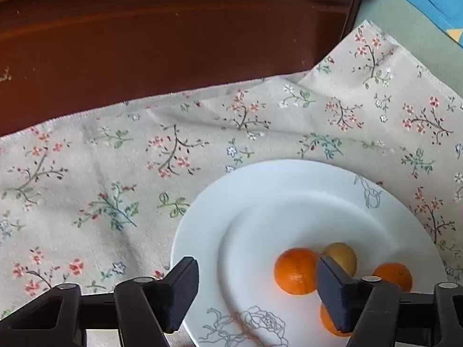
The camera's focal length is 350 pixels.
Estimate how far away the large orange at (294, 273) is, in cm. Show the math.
Real size: about 3.0 cm
Edge pixels: (293, 294), (297, 248)
Size in the image = sqrt((297 - 293)^2 + (294 - 248)^2) = 46 px
Distance from the camera = focal length * real size / size in the image = 350 * 3.0 / 46 = 22.8 cm
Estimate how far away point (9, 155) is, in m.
0.254
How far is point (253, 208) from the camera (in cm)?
27.0
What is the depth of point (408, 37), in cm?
35.0
